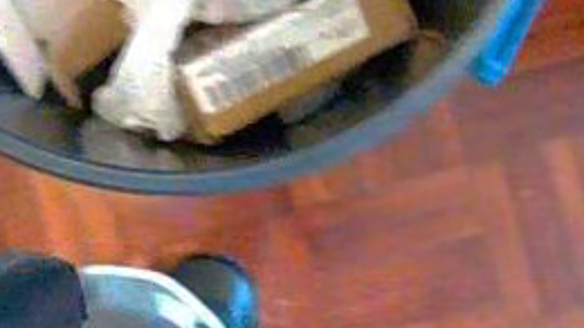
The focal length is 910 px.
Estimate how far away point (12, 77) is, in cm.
41.5
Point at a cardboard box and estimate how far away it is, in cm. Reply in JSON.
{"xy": [239, 79], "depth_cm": 45.3}
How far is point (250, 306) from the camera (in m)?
0.632
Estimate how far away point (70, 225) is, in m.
0.629
